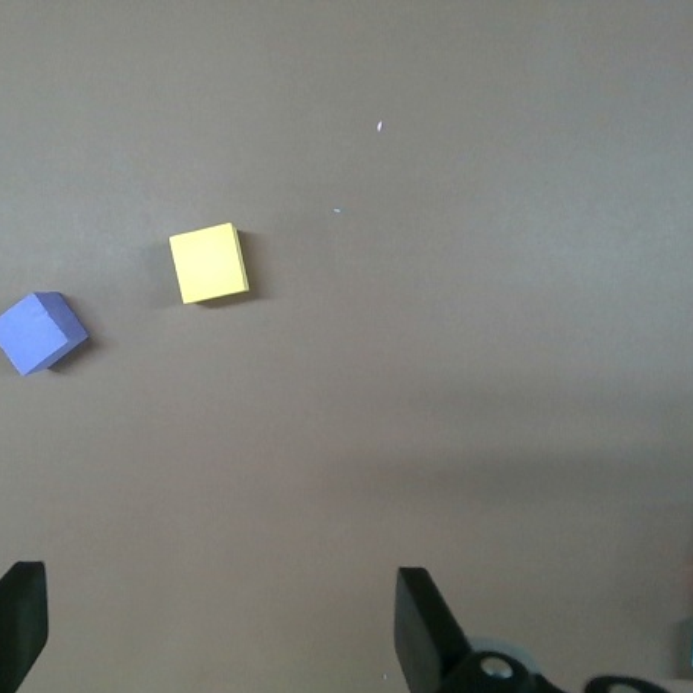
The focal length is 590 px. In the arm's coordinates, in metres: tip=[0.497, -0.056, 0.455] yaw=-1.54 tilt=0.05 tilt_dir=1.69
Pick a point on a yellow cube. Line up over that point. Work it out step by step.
Yellow cube: at (209, 263)
Going straight down, the gripper lands at: (271, 391)
Offset right in the picture ≈ -0.053 m
Offset up in the picture ≈ 0.129 m
Picture right, in the arm's axes = (cos(yaw), sin(yaw)) = (cos(-1.54), sin(-1.54)) = (0.031, -1.000)
Picture up, in the arm's axes = (-sin(yaw), cos(yaw)) = (1.000, 0.031)
Move = offset right · picture right + offset up · picture up = -0.053 · (0.031, -1.000) + 0.129 · (1.000, 0.031) = (0.127, 0.057) m
Target = tip + move = (0.497, -0.056) + (0.127, 0.057) = (0.624, 0.001) m
Length of the move = √(0.127² + 0.057²) = 0.139 m
Lined up already (within 0.02 m)? 0.139 ≥ 0.02, so no
